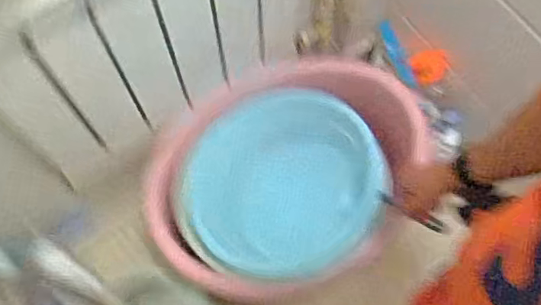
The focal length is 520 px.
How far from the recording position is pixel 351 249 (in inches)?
39.46

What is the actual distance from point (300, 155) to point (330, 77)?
22.3cm

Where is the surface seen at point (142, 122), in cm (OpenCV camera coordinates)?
(-25.9, -6.1, 108.2)

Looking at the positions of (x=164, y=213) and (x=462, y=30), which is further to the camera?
(x=462, y=30)

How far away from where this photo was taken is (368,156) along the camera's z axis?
1042 millimetres

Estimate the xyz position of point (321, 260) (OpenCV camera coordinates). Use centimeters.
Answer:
(9.9, 20.6, 99.3)

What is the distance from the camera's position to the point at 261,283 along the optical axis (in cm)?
100.1

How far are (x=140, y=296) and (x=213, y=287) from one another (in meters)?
0.32

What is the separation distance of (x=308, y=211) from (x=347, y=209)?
0.255ft

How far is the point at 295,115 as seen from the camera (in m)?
1.04

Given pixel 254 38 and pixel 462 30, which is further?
pixel 462 30

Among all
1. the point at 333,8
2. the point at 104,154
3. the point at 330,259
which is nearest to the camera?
the point at 330,259

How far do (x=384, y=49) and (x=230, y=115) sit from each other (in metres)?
0.62

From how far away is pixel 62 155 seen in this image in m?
1.07

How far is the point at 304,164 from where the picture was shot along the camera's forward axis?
1046 millimetres

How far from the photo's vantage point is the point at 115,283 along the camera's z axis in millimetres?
1248

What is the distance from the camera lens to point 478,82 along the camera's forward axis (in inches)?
52.84

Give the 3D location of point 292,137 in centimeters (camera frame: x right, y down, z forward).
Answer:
(4.6, -3.1, 104.8)

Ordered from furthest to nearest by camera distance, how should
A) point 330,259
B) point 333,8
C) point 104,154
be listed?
point 333,8 → point 104,154 → point 330,259

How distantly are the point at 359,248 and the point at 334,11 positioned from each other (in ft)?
2.08

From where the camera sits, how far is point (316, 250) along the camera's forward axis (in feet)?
3.29

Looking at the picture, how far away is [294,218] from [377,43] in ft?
2.16
